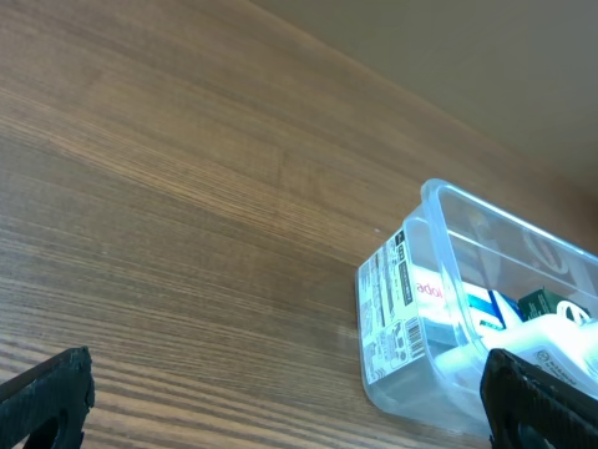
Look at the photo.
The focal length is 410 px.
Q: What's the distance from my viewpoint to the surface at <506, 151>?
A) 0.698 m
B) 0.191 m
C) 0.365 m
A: A
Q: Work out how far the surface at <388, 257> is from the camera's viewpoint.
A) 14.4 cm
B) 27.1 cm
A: B
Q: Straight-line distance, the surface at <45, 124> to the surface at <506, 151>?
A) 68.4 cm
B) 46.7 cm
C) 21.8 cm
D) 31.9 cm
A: A
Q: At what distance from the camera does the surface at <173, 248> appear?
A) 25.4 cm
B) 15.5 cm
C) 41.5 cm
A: A
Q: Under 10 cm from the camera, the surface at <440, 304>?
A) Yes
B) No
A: B
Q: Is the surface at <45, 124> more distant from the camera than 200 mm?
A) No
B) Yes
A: B
